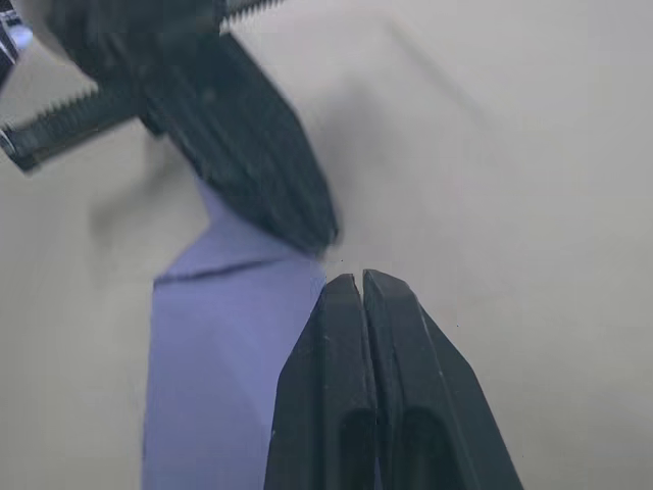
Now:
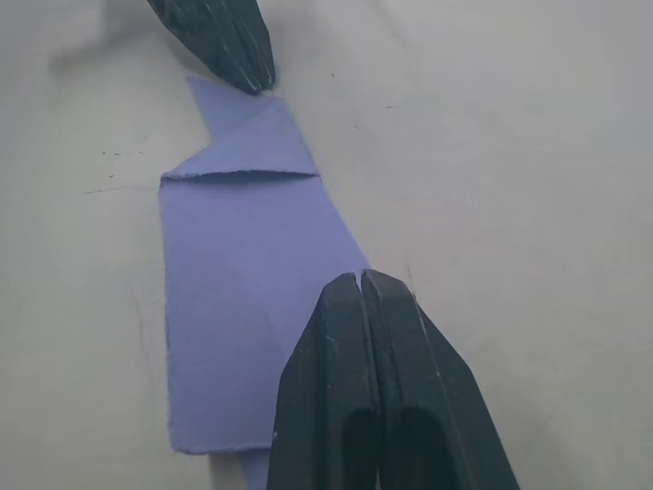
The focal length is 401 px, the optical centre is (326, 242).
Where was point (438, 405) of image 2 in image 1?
on the gripper
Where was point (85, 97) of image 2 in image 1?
[83, 182]
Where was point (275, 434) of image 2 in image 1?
on the gripper
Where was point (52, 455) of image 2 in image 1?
out of view
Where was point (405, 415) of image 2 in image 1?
on the gripper
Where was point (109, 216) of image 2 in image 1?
[103, 311]
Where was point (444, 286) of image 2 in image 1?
hidden
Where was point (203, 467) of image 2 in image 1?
out of view
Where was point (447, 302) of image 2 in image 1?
hidden
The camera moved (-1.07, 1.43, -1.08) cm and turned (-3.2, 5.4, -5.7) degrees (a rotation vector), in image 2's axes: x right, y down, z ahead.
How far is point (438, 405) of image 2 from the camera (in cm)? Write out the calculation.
In image 1: it moves with the camera, so can't triangulate
Depth by eye: about 5.8 cm
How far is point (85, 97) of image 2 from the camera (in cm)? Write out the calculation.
In image 1: (83, 182)
Lens distortion: small
Corrected for the turn = (83, 182) rotated by (3.2, -5.4, 5.7) degrees = (34, 126)
Disparity in x = 34 - 85 = -51 px
Pixels from centre = 34 - 326 = -292 px
Depth = (focal length * move right - pixels from centre * move ahead) / disparity = (401 * (-1.07) - (-292) * (-1.08)) / (-51) = (-429.07 - 315.36) / (-51) = -744.43 / (-51) = 14.6 cm
